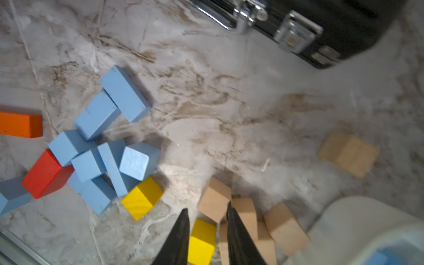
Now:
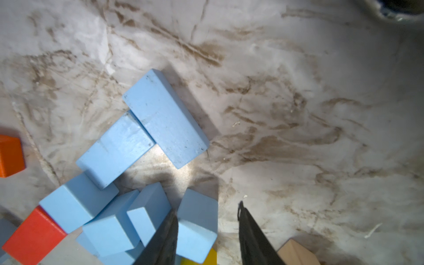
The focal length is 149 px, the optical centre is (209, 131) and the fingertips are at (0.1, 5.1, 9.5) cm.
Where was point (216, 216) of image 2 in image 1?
[159, 160]
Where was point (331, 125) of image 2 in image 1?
[221, 92]
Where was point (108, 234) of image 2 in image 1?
[86, 163]
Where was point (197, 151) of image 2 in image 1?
[140, 109]
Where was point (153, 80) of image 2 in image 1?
[115, 71]
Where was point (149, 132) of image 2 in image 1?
[114, 100]
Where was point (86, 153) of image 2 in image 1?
[78, 117]
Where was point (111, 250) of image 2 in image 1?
[87, 175]
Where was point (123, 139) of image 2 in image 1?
[99, 105]
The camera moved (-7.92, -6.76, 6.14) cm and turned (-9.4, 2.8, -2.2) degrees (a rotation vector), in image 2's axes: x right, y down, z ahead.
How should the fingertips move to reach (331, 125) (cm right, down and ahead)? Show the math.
In image 1: (221, 92)
Lens distortion: small
With the camera's turn undone = (221, 92) rotated by (9.4, -2.8, 2.2) degrees = (216, 65)
Shift in x = 216 - 331 = -115 px
Pixels from centre = 216 - 209 = 7 px
Depth = (focal length * move right - pixels from centre * move ahead) / shift = (149 * (-7.92) - 7 * 6.14) / (-115) = (-1180.08 - 42.98) / (-115) = -1223.06 / (-115) = 10.6 cm
Right of the camera = (x - centre x) * depth / focal length = (331 - 209) * 10.6 / 149 = 8.7 cm
Down from the camera = (y - centre y) * depth / focal length = (125 - 131) * 10.6 / 149 = -0.4 cm
From the fingertips = (right, down, depth) - fingertips = (8.7, -0.4, 10.6) - (0.1, 5.1, 9.5) = (8.6, -5.5, 1.1) cm
Would the fingertips close on that exact spot? no
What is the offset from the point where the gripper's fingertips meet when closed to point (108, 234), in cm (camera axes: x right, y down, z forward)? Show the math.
In image 1: (86, 163)
Lens distortion: small
With the camera's turn undone = (86, 163) rotated by (9.4, -2.8, 2.2) degrees = (75, 134)
Shift in y = 134 - 234 = -100 px
Pixels from centre = 134 - 131 = 3 px
Depth = (focal length * move down - pixels from centre * move ahead) / shift = (149 * (-6.76) - 3 * 6.14) / (-100) = (-1007.24 - 18.42) / (-100) = -1025.66 / (-100) = 10.3 cm
Right of the camera: about -7.0 cm
Down from the camera: about 6.6 cm
From the fingertips = (right, down, depth) - fingertips = (-7.0, 6.6, 10.3) - (0.1, 5.1, 9.5) = (-7.1, 1.5, 0.8) cm
Would the fingertips close on that exact spot? no
